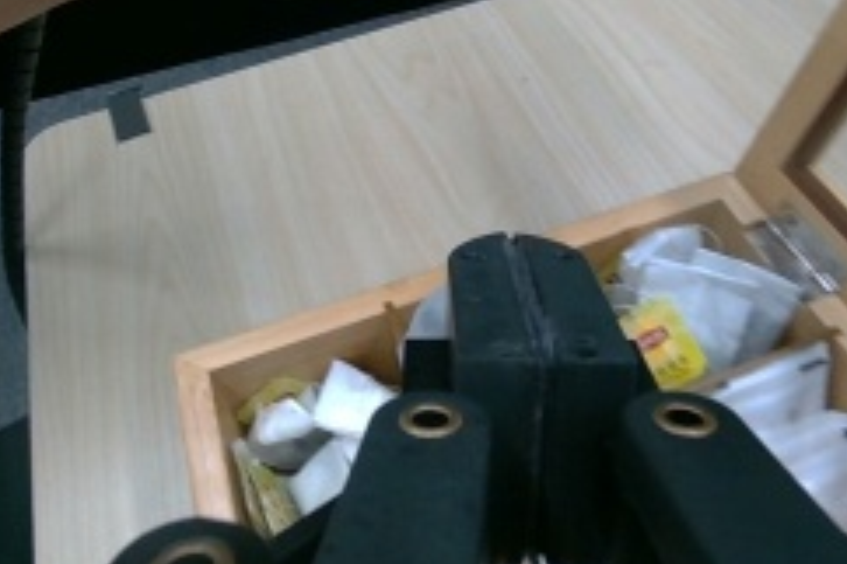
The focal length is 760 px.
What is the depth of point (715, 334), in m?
0.274
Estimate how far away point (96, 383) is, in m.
0.354
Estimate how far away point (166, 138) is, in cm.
45.8
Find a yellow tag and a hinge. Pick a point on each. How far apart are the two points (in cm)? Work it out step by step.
Yellow tag: pixel (670, 341), depth ~ 27.5 cm
Hinge: pixel (792, 246), depth ~ 28.3 cm
Gap across the image ~ 5.9 cm
Depth gap = 28.3 - 27.5 = 0.8 cm
Straight-line distance = sqrt(gap across the image**2 + depth gap**2) = sqrt(5.9**2 + 0.8**2) = 6.0 cm
